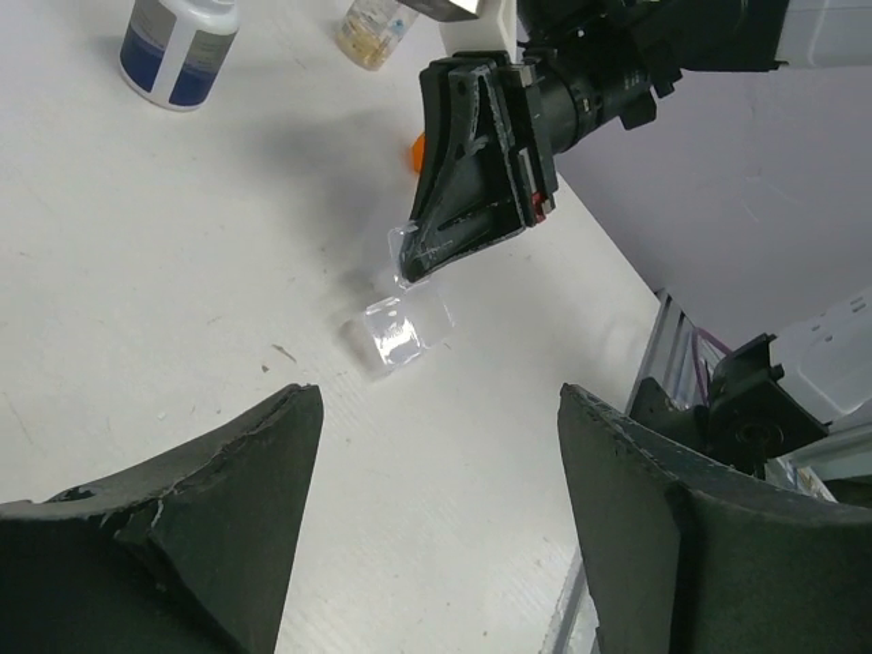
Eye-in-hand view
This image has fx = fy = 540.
**Question:** Check whether the vial at 371,30 sits less than 0.69 metres away from the jaw tips.
[A] Yes [B] No
**Answer:** [A]

**Question:** The bottle at 177,48 vs. the box at 395,334 — which is nearer the gripper?
[A] the box [B] the bottle
**Answer:** [A]

